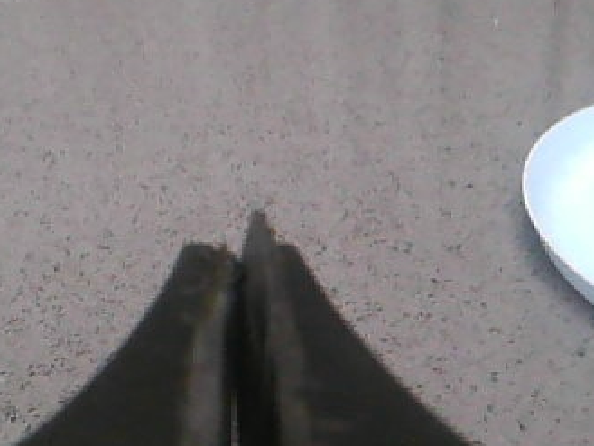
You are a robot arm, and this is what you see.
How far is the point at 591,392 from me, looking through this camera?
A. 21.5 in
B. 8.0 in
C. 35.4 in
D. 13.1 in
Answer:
D
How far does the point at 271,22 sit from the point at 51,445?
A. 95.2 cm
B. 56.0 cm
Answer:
B
